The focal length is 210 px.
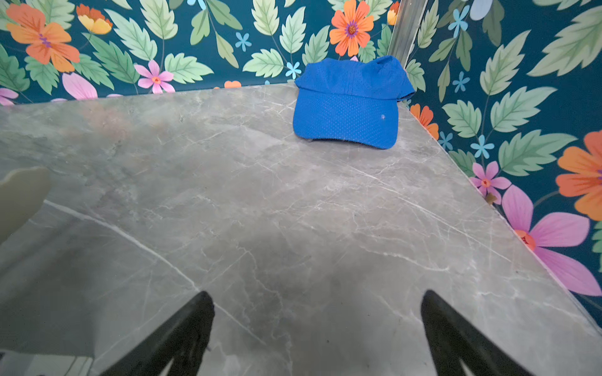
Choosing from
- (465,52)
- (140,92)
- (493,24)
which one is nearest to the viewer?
(493,24)

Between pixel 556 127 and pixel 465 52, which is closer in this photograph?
pixel 556 127

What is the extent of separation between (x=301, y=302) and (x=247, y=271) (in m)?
0.055

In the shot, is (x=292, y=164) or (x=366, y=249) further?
(x=292, y=164)

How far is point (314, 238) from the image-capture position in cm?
21.5

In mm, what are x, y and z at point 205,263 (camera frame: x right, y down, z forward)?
(-101, 71, 194)

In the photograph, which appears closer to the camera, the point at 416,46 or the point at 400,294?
the point at 400,294

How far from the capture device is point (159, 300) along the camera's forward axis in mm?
175

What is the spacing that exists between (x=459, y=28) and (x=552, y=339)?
376mm

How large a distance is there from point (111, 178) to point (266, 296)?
234mm

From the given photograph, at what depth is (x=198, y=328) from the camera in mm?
82

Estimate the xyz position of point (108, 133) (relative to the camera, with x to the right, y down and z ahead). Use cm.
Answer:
(-29.3, -6.5, 30.0)

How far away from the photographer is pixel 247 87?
0.390 m

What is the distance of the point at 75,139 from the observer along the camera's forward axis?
28.9 centimetres

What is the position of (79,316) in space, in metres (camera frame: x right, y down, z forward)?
(-0.184, 0.100, 0.166)

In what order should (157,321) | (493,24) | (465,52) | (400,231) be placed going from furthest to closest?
(465,52) → (493,24) → (400,231) → (157,321)

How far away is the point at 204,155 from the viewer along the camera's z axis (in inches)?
11.04

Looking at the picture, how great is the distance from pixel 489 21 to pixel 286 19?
0.305 meters

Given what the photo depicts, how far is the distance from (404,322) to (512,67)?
0.313 m

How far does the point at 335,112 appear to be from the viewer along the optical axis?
0.296 metres

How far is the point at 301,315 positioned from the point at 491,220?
0.226 m

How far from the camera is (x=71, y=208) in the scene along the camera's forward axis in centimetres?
22.4

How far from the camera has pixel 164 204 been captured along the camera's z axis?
23.2cm
